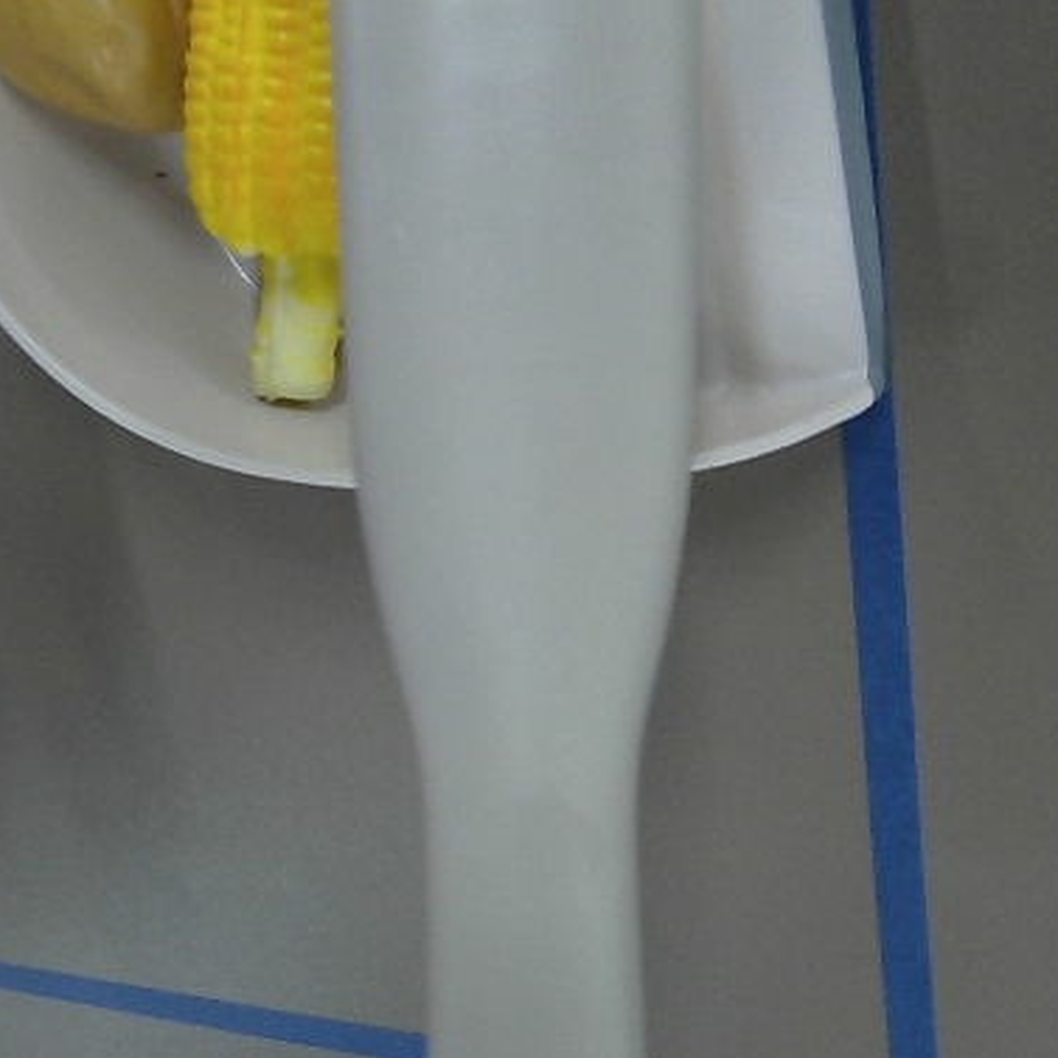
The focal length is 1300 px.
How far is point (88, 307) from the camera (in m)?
0.260
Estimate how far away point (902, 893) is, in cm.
26.8
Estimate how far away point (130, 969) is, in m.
0.393
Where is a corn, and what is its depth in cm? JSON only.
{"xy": [256, 77], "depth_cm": 22.8}
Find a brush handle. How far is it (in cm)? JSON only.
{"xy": [512, 40], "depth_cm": 10.1}
